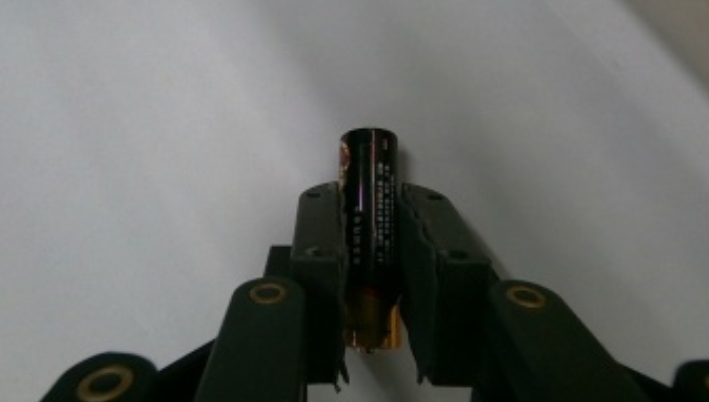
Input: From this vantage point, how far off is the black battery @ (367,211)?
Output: 0.090 m.
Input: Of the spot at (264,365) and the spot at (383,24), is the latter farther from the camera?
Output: Yep.
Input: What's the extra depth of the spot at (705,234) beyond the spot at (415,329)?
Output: 0.039 m.
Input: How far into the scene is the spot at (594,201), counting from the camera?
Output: 0.120 m.
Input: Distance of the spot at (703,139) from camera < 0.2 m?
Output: Yep.
